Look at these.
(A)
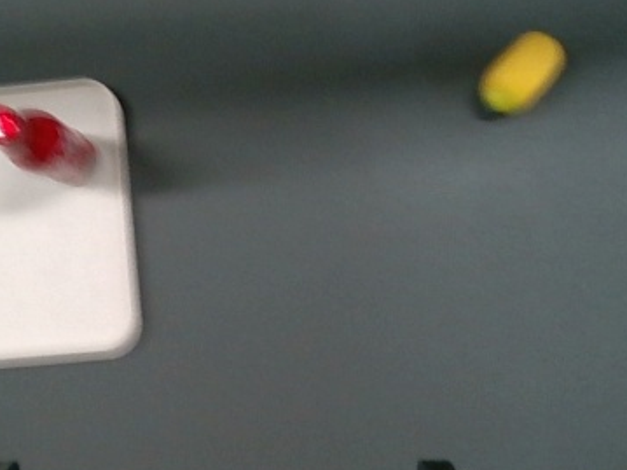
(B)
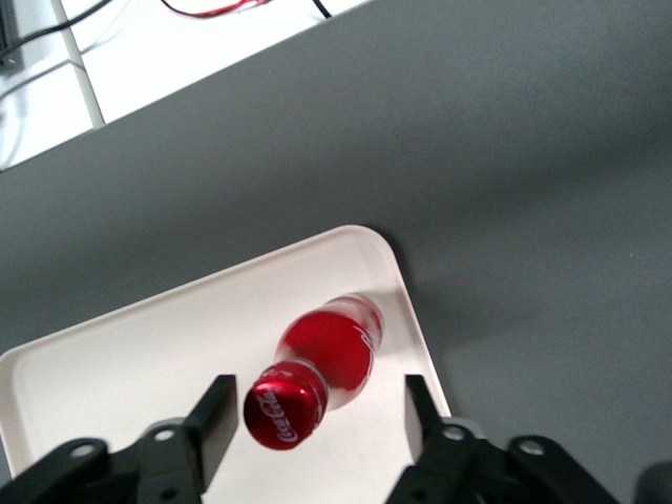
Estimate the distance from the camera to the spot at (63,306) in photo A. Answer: Somewhere near 63.9 cm.
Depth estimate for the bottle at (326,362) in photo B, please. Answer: Roughly 17.1 cm from the viewpoint.
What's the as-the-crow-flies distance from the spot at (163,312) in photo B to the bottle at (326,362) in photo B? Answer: It comes to 21.8 cm.
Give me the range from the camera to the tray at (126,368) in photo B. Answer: It's roughly 33.9 cm from the lens.
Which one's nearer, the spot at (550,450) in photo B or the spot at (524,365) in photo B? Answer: The closer one is the spot at (550,450) in photo B.
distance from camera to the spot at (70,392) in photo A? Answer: 63.5 cm or so.
